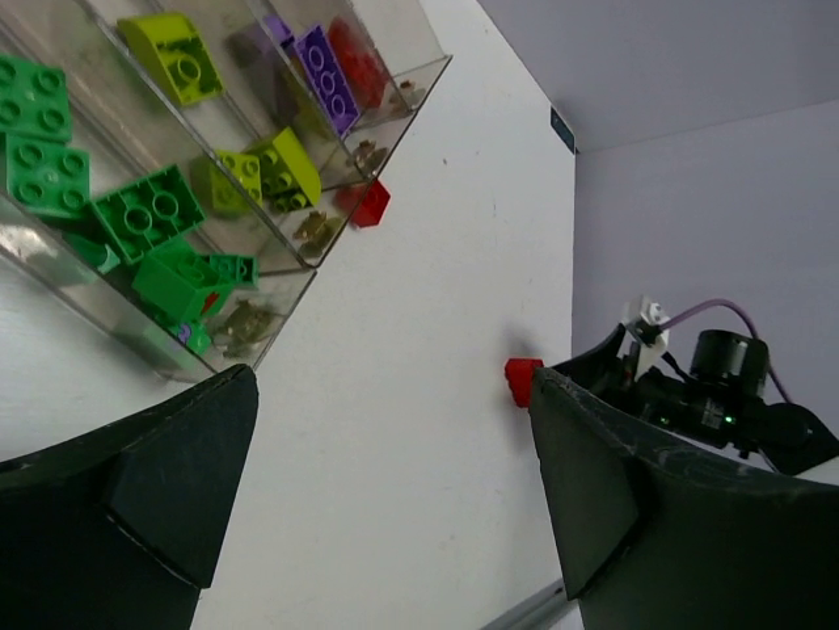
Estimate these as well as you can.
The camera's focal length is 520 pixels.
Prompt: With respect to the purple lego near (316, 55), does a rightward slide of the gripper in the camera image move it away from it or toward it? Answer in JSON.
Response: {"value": "away from it"}

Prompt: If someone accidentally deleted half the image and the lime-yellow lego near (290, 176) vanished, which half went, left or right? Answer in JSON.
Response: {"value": "left"}

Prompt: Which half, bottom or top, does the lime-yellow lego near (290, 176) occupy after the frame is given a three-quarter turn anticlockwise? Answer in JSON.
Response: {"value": "top"}

